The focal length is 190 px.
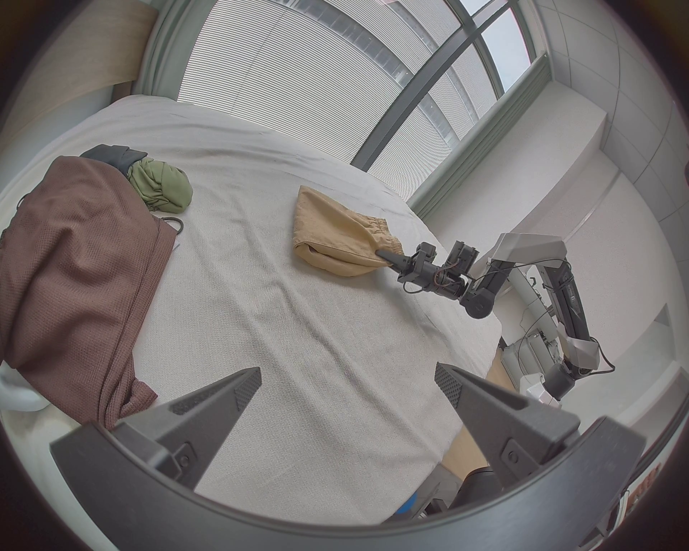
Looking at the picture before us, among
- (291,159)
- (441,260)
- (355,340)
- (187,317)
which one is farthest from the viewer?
(441,260)

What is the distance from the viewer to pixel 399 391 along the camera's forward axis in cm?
25.6

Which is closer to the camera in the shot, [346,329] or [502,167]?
[346,329]

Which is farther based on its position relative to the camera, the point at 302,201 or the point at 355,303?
the point at 302,201

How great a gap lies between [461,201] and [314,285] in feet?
6.948

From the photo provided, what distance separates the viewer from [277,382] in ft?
0.581

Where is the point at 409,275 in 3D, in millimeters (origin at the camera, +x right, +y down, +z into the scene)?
(134, -1, 374)

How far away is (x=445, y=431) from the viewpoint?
9.58 inches

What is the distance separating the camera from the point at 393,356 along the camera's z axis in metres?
0.300

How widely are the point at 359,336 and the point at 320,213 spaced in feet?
0.893

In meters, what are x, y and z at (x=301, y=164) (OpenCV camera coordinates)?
(-0.168, -0.435, 0.645)

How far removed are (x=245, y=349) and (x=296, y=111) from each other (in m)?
1.370

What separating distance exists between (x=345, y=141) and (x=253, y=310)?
4.880 feet

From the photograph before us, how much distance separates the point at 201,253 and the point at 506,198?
2331 millimetres

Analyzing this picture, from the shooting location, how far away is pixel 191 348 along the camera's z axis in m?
0.147

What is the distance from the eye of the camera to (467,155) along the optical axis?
4.689 feet

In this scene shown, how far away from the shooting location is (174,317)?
0.499 feet

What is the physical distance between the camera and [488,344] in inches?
23.71

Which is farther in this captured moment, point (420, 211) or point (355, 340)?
point (420, 211)

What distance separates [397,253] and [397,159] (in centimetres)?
144.9

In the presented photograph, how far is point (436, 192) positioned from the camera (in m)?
1.713

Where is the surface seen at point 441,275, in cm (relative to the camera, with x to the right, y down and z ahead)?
(20.7, -0.1, 37.3)

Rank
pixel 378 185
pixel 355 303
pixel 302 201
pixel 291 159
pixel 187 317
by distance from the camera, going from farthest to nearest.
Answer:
pixel 378 185, pixel 291 159, pixel 302 201, pixel 355 303, pixel 187 317
